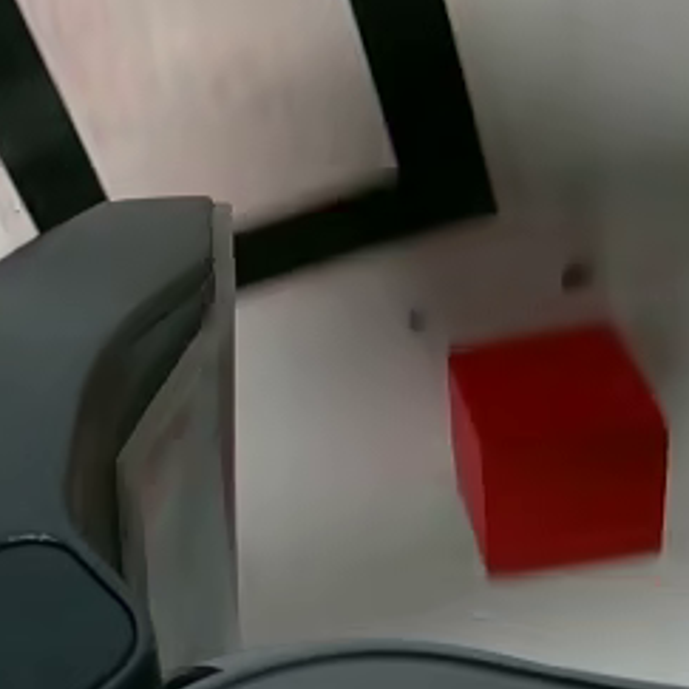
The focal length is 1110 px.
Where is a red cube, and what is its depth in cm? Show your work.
Position in the image: (557, 418)
Opposite edges: (544, 336), (577, 563)
Apparent size = √((577 - 544)² + (563 - 336)²) = 229 px
True size ≈ 5.3 cm
Distance = focal length · true size / apparent size = 1110 · 5.3 / 229 = 25.7 cm
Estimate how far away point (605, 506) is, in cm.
24.6
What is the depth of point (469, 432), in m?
0.254
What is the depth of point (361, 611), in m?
0.319
